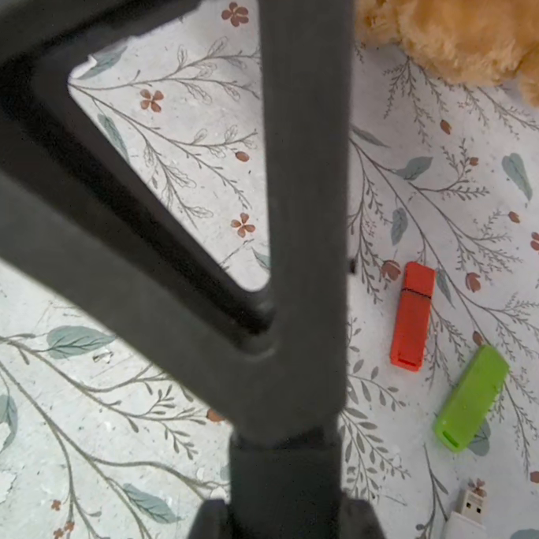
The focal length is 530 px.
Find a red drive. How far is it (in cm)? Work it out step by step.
Position in the image: (410, 337)
Edge pixels: (405, 368), (421, 264)
Size in pixels = sqrt((421 - 405)^2 + (368 - 264)^2) = 105 px
Real size ≈ 5.5 cm
Depth = focal length * real size / size in pixels = 530 * 5.5 / 105 = 27.8 cm
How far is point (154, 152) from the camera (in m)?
0.287
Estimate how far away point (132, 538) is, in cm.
22.9
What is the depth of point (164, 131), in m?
0.292
